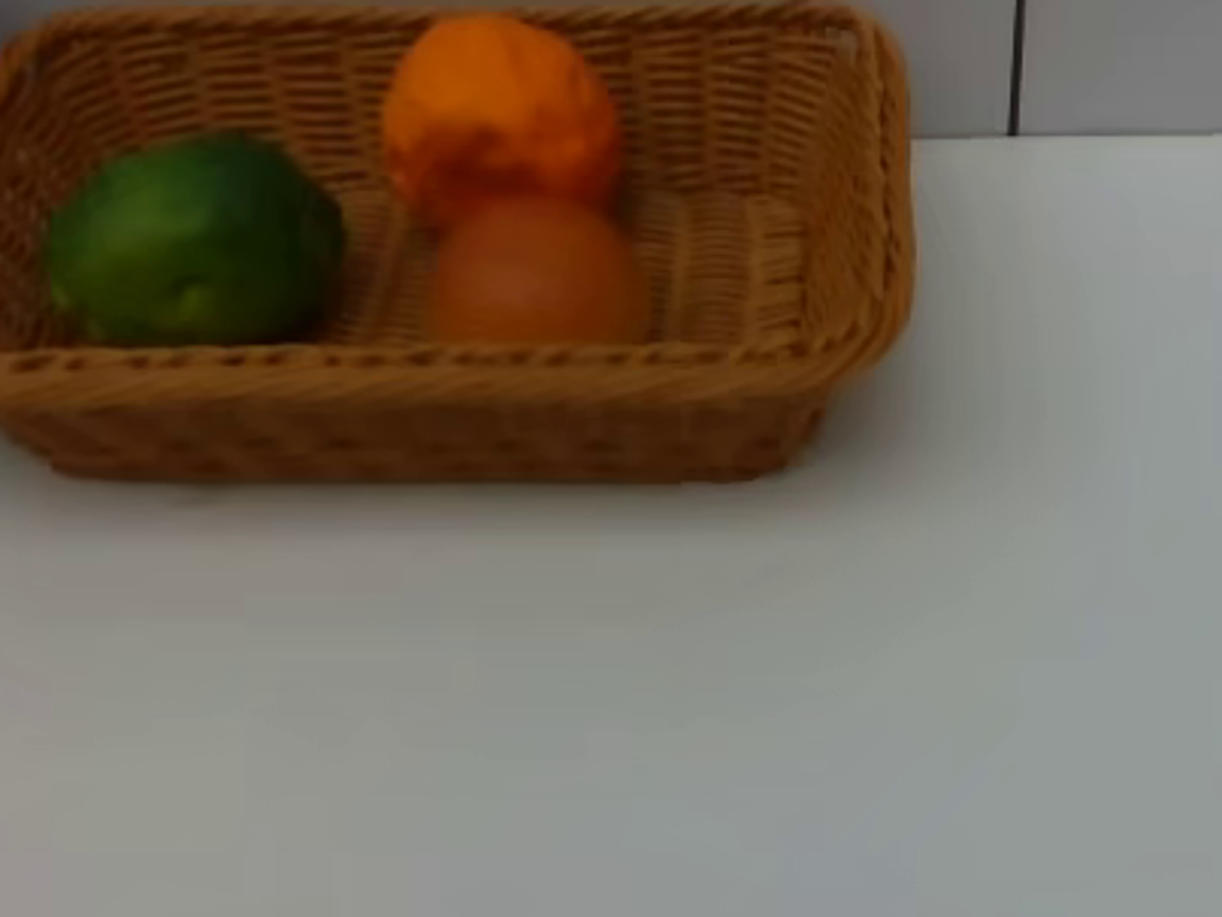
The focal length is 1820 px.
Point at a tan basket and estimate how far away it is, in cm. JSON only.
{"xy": [769, 204], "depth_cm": 63.7}
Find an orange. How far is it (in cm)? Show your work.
Location: (500, 110)
Opposite edges: (381, 128), (613, 102)
Span in the image = sqrt((613 - 381)^2 + (128 - 102)^2) = 233 px
Actual span: about 7.3 cm
Depth = focal length * actual span / span in the image = 1820 * 7.3 / 233 = 57.0 cm
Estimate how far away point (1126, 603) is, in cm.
51.6
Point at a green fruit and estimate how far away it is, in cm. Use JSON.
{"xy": [204, 240], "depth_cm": 53.6}
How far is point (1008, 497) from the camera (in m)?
0.55
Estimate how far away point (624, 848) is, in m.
0.46
